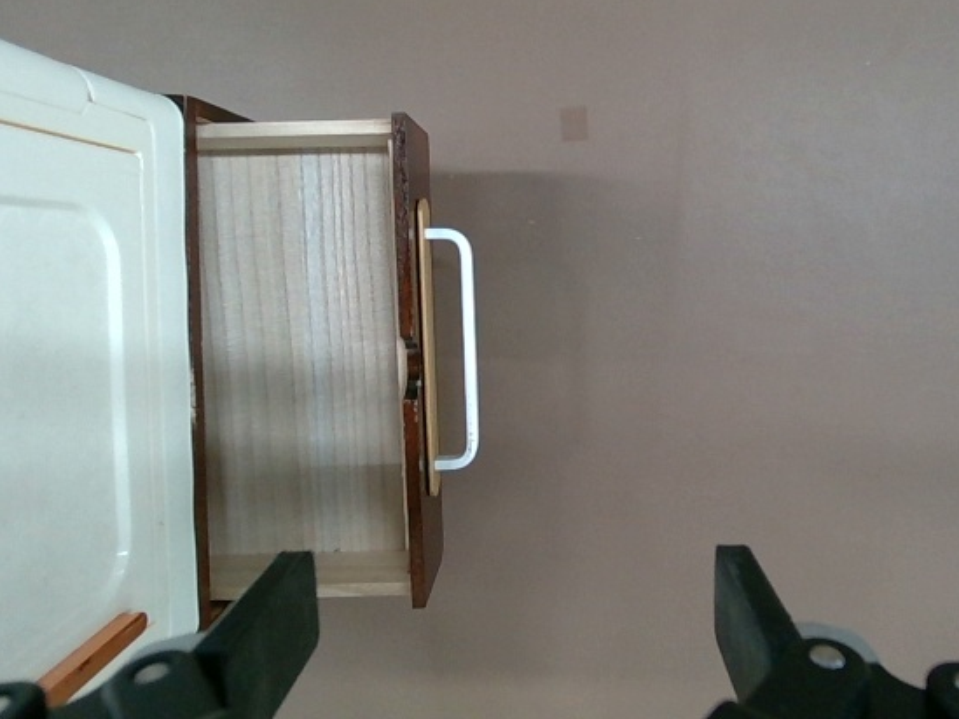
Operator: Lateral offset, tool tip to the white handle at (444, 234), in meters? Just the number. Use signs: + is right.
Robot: -0.065
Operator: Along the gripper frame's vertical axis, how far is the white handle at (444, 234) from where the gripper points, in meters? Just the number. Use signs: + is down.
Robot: -0.053
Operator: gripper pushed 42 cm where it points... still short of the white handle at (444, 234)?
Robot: no
